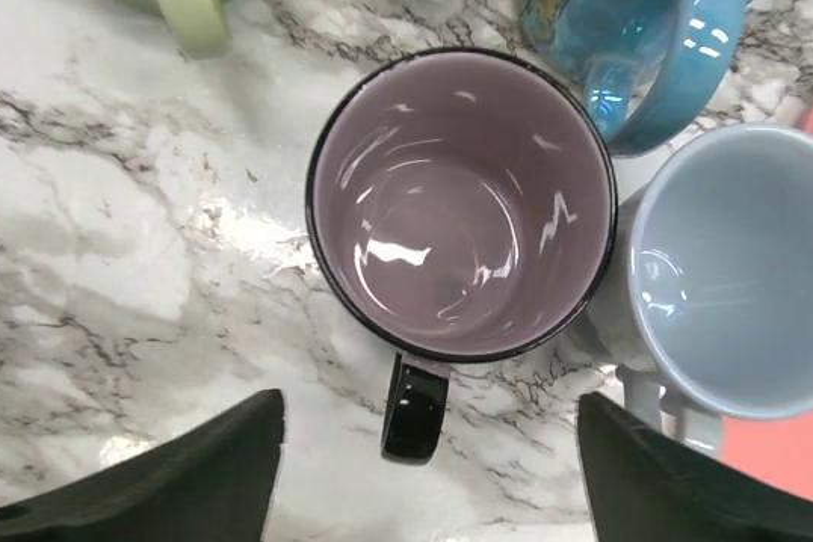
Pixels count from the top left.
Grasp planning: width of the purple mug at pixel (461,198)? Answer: About 0.086 meters
